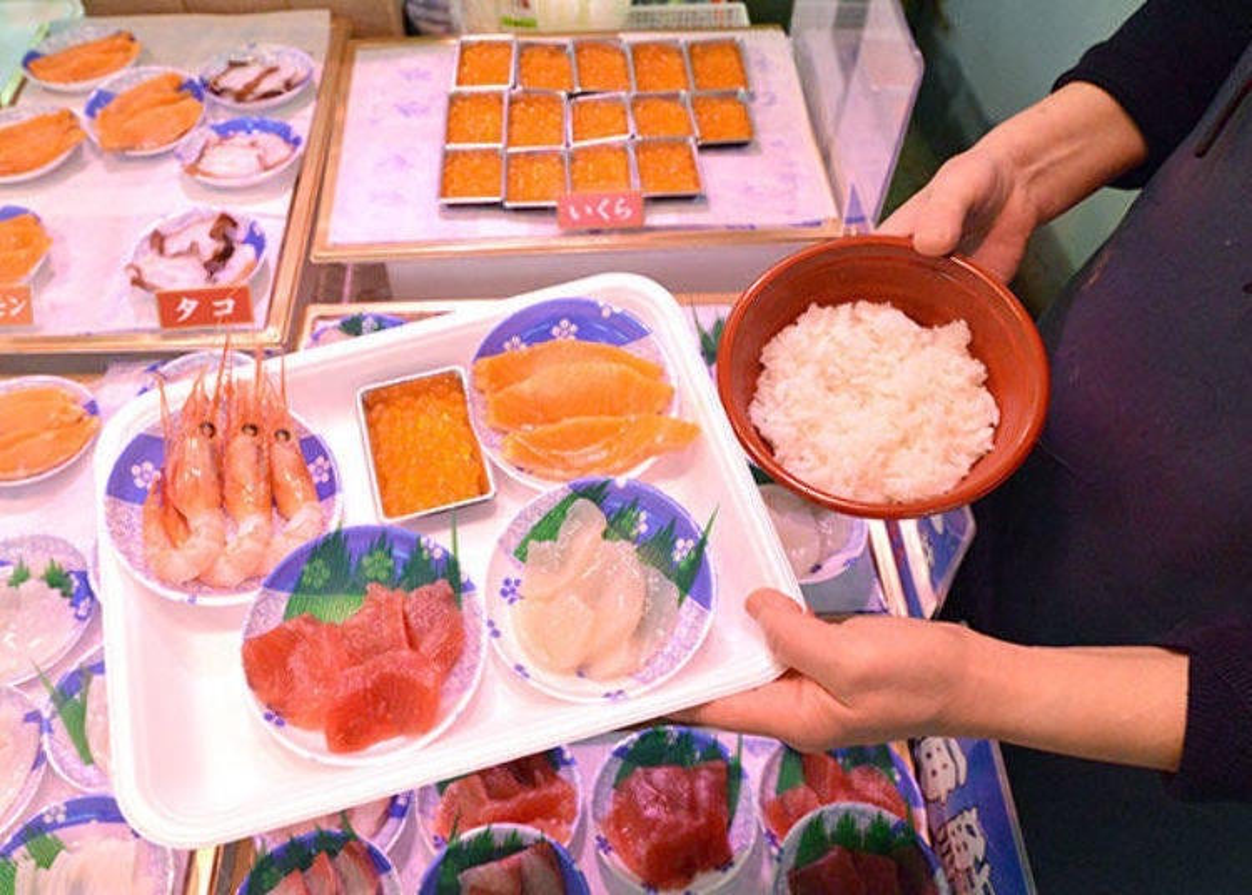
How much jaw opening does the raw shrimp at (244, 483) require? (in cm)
2.2 cm
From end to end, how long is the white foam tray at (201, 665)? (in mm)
284 mm
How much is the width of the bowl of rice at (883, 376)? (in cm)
14.6 cm
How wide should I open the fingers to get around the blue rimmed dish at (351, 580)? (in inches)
4.1 in
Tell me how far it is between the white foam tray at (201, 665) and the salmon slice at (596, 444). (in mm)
197 mm
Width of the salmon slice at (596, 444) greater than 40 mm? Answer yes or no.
no
